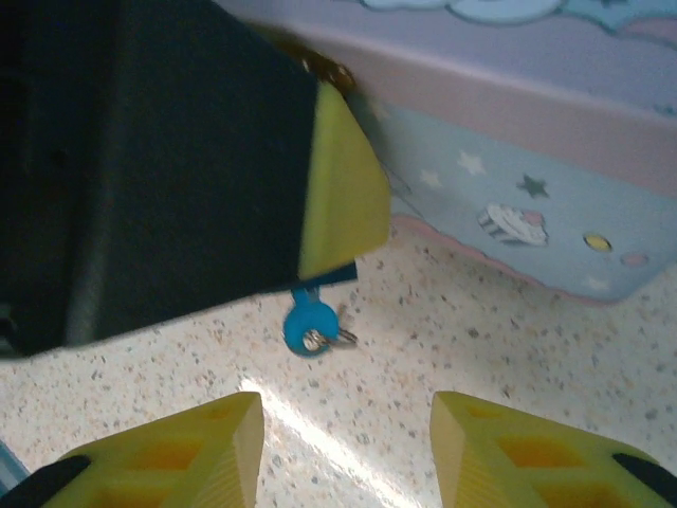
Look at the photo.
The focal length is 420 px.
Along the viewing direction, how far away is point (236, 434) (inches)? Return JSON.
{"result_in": 2.9}

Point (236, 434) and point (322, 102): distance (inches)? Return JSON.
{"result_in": 2.4}

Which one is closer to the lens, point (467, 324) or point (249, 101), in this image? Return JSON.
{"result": "point (249, 101)"}

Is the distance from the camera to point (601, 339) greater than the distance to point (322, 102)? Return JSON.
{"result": true}

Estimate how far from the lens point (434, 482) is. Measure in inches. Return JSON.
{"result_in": 6.2}

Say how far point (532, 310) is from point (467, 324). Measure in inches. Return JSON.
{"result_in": 1.0}

